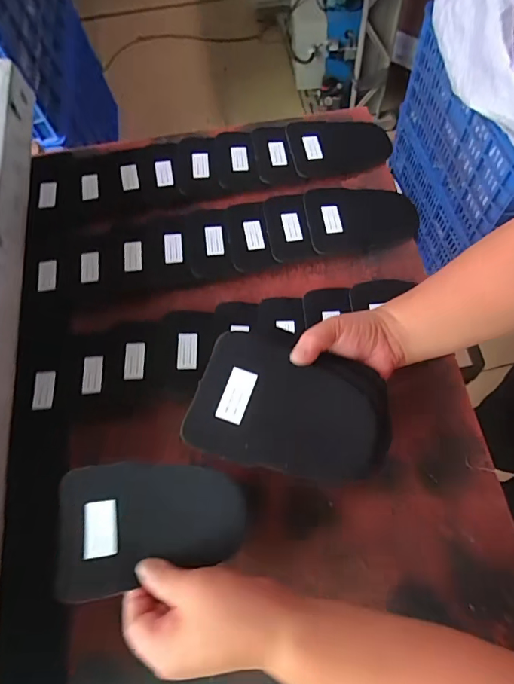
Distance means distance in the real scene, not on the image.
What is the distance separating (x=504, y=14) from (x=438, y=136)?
39.3 cm

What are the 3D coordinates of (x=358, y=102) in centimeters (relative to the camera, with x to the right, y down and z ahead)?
(36.7, -86.3, 148.0)

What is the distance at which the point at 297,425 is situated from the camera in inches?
13.34

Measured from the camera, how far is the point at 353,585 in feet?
1.32

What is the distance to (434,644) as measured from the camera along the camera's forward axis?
0.984ft

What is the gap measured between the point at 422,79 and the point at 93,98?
1.07 meters

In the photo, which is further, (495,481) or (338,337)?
(495,481)

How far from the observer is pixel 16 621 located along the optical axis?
482 millimetres

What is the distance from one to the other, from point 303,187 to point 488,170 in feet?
2.06

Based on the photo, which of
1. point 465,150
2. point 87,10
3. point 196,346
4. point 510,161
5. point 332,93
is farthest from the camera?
point 87,10

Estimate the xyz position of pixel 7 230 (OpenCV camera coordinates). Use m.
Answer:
(-0.248, -0.114, 0.451)

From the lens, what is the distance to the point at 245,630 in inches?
11.65

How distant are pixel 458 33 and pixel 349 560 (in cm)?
100.3

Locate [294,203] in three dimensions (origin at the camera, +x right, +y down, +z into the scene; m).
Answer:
(0.050, -0.180, 0.542)

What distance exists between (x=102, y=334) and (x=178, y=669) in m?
0.33

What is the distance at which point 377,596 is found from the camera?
399mm

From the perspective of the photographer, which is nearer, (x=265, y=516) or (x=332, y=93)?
(x=265, y=516)

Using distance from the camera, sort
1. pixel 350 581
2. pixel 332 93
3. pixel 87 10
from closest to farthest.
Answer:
1. pixel 350 581
2. pixel 332 93
3. pixel 87 10

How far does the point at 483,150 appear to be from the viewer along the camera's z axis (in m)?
0.93

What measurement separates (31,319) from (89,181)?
201 mm

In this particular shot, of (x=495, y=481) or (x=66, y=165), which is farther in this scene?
(x=66, y=165)

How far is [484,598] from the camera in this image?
1.263 feet

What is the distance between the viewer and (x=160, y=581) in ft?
1.09
